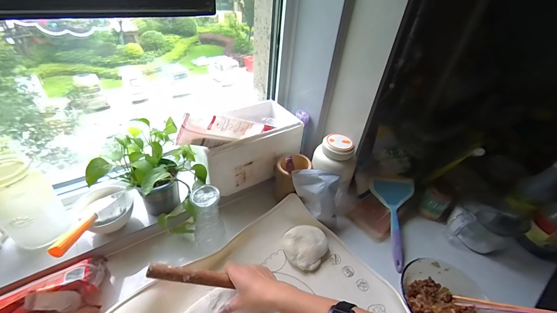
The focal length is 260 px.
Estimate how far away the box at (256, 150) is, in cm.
73.3
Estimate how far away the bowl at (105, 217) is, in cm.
58.0
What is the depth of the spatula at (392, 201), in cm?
69.3
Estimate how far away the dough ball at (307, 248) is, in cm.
61.6
